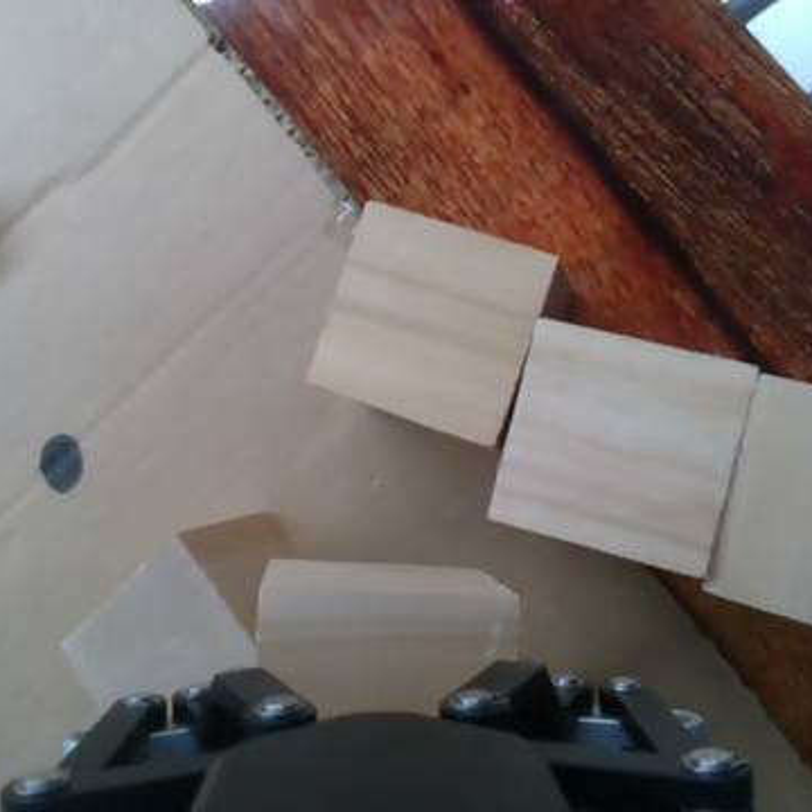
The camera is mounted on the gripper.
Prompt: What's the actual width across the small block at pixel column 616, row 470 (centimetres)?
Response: Around 6.0 centimetres, I'd say.

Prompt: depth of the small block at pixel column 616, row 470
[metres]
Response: Close to 0.277 metres.

